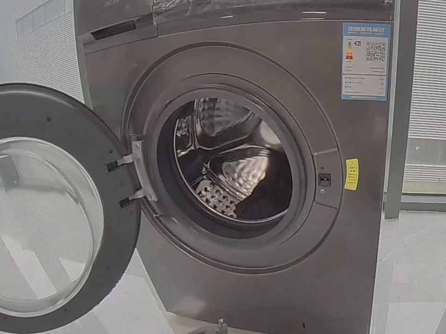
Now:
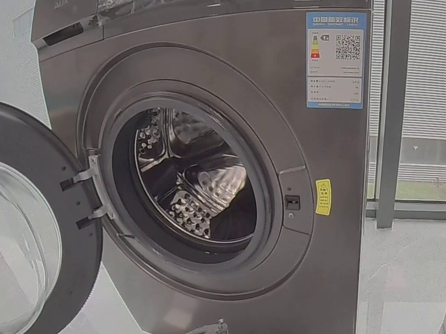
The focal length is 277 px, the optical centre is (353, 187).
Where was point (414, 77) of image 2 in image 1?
[420, 76]
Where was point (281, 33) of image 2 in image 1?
[321, 39]
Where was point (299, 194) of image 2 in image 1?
[330, 173]
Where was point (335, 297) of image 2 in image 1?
[356, 267]
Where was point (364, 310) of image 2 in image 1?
[375, 291]
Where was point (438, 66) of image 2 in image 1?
[442, 65]
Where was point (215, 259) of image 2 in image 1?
[247, 235]
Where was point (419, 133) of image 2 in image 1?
[423, 132]
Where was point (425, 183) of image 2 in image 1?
[427, 182]
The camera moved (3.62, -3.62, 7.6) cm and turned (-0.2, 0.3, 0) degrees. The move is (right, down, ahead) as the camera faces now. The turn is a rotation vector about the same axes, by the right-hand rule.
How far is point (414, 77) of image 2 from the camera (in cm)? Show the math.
Match in image 1: (420, 76)
Lens distortion: too large to triangulate
Estimated depth ≈ 104.8 cm
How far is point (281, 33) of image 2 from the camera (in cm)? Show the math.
Match in image 1: (321, 39)
Lens distortion: too large to triangulate
Estimated depth ≈ 28.6 cm
